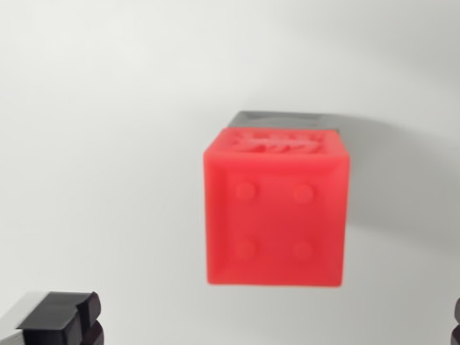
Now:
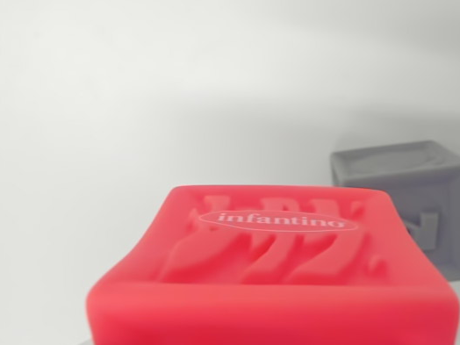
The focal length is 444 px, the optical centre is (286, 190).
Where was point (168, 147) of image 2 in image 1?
[87, 81]
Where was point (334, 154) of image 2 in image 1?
[241, 112]
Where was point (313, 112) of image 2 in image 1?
[226, 70]
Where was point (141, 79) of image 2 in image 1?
[68, 13]
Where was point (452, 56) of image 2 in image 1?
[355, 39]
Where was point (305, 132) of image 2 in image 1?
[217, 87]
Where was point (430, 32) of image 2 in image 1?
[338, 13]
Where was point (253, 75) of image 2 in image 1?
[173, 26]
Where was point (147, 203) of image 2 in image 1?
[60, 132]
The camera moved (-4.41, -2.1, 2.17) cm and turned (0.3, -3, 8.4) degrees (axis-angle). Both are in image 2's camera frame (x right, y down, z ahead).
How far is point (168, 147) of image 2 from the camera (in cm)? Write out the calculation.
Match in image 1: (87, 81)
Lens distortion: small
Corrected for the turn = (87, 81) rotated by (-0.3, 3, -8.4) degrees = (101, 114)
Parallax in x = 101 - 168 = -67 px
Pixels from centre = 101 - 286 = -185 px
Depth = (focal length * move right - pixels from centre * move ahead) / parallax = (444 * (-4.41) - (-185) * 2.17) / (-67) = (-1958.04 - (-401.45)) / (-67) = -1556.59 / (-67) = 23.2 cm
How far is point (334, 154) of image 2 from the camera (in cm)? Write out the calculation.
Match in image 1: (241, 112)
Lens distortion: small
Corrected for the turn = (241, 112) rotated by (-0.3, 3, -8.4) degrees = (254, 120)
Parallax in x = 254 - 334 = -80 px
Pixels from centre = 254 - 286 = -32 px
Depth = (focal length * move right - pixels from centre * move ahead) / parallax = (444 * (-4.41) - (-32) * 2.17) / (-80) = (-1958.04 - (-69.44)) / (-80) = -1888.6 / (-80) = 23.6 cm
